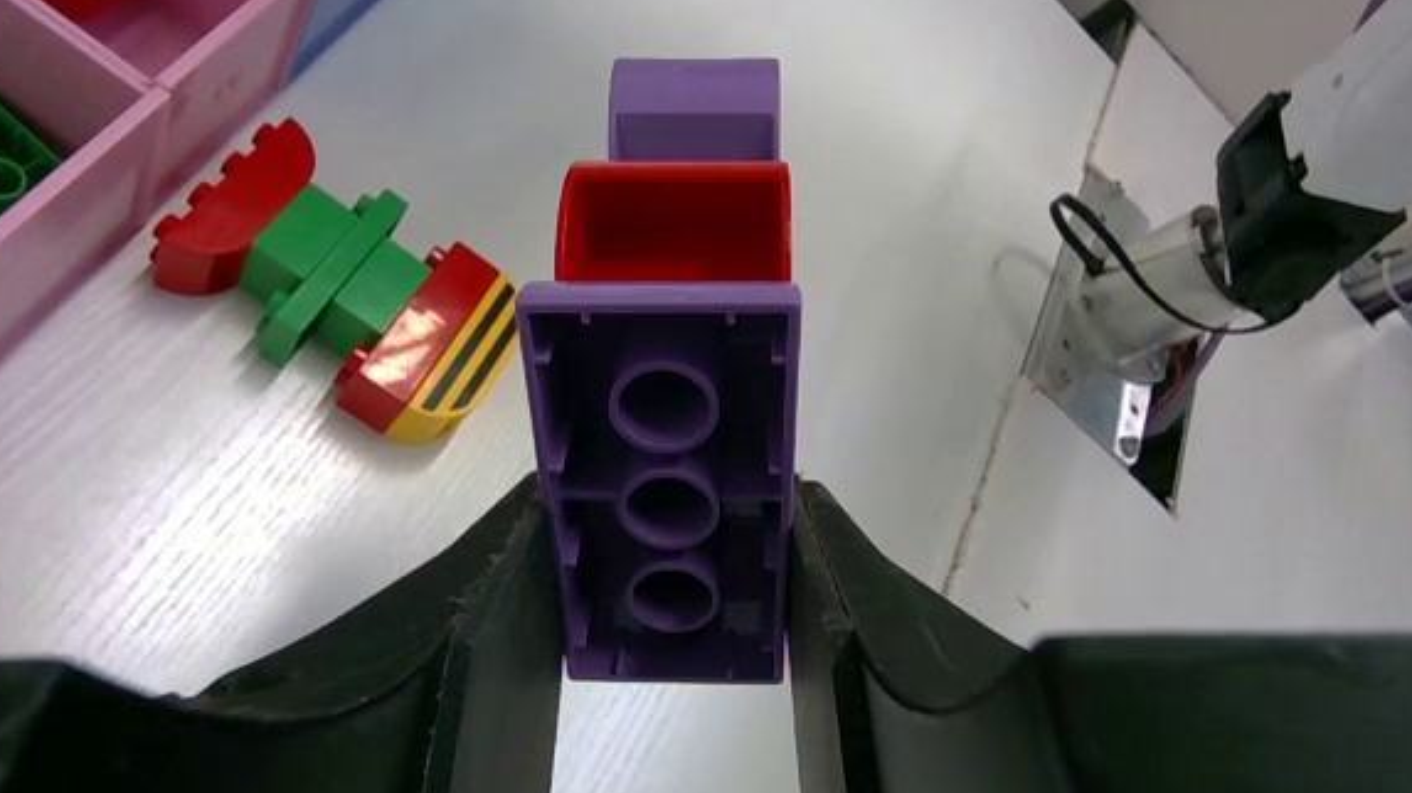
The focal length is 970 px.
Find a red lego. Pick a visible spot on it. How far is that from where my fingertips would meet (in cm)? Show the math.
Where the fingertips would meet: pixel (677, 501), depth ≈ 14.9 cm
Red lego: pixel (200, 254), depth ≈ 29.1 cm
Ahead = object depth − fingertip depth = 29.1 − 14.9 = 14.2 cm
Right of the fingertips ≈ -15.1 cm
Down from the fingertips ≈ -5.7 cm
Distance = √(ahead² + right² + down²) = √(14.2² + (-15.1)² + (-5.7)²) = 21.5 cm
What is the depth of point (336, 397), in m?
0.327
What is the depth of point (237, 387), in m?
0.311
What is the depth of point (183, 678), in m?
0.275
